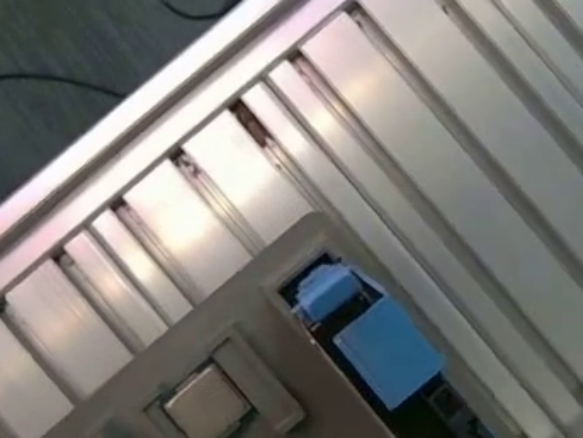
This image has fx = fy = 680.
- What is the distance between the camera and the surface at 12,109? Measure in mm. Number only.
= 1202
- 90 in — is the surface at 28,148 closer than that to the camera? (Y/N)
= Y.
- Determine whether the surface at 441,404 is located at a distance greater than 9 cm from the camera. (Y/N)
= Y.
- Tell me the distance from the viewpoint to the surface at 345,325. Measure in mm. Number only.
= 192
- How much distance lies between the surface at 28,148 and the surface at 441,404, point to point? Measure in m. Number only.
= 1.142
